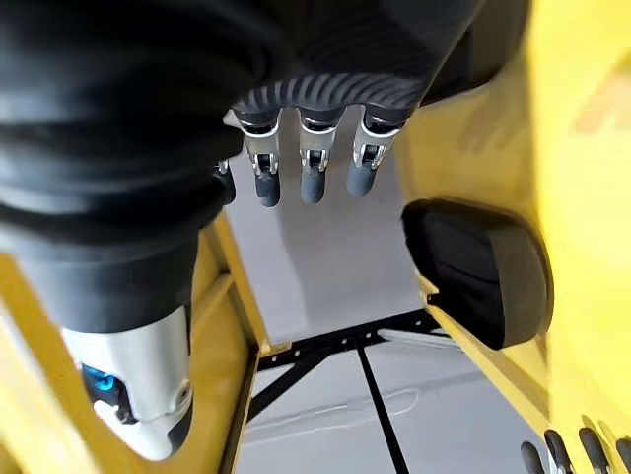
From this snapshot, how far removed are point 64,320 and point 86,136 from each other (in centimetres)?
3.8

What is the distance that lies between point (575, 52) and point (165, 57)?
9.34 inches

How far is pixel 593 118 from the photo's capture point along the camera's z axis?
17.9 centimetres

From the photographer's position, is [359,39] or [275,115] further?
[275,115]

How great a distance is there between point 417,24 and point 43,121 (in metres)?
0.069

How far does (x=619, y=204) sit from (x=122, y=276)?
0.247 metres

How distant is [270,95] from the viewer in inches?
3.28

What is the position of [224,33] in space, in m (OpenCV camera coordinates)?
(-0.011, -0.033, 0.047)

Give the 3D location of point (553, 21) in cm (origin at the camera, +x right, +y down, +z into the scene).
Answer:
(15.1, -13.8, 18.3)

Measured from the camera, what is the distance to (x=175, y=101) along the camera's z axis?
48 millimetres

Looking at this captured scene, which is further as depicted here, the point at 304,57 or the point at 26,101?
the point at 304,57

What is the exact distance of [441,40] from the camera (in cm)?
6.9

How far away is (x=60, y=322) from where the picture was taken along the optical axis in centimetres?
6.2

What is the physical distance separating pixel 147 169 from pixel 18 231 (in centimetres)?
2.2

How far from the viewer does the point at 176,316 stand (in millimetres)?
69

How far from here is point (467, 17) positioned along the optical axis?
0.065m

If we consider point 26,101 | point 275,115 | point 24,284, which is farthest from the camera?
point 24,284

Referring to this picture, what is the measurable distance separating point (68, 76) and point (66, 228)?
0.073 feet

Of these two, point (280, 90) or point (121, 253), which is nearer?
point (121, 253)

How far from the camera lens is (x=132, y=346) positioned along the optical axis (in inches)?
2.60

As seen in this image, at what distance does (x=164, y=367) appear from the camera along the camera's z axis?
0.239 feet

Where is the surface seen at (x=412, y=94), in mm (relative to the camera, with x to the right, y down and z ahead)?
(32, -44, 88)

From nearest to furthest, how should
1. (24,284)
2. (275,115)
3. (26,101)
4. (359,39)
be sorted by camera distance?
1. (26,101)
2. (359,39)
3. (275,115)
4. (24,284)
